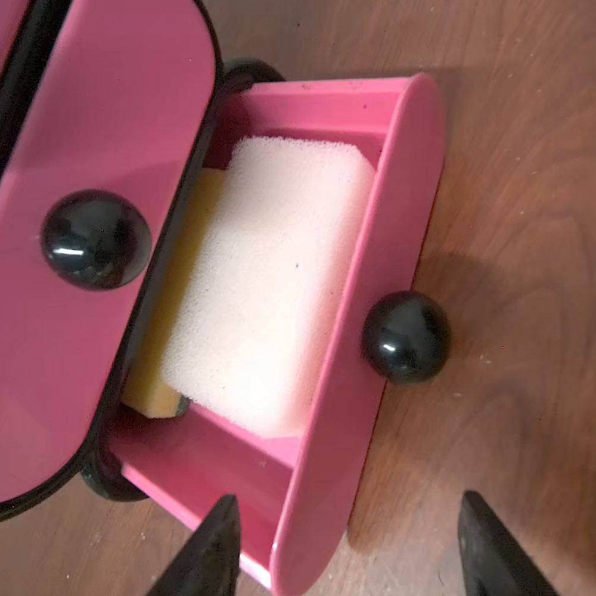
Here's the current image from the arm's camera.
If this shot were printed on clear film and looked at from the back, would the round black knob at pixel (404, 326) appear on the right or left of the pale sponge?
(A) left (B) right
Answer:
A
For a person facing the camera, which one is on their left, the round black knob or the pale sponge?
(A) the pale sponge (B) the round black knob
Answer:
B
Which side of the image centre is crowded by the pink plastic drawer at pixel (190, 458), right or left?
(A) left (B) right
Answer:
A
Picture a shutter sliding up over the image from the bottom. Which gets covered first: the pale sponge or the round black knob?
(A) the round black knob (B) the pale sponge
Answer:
A
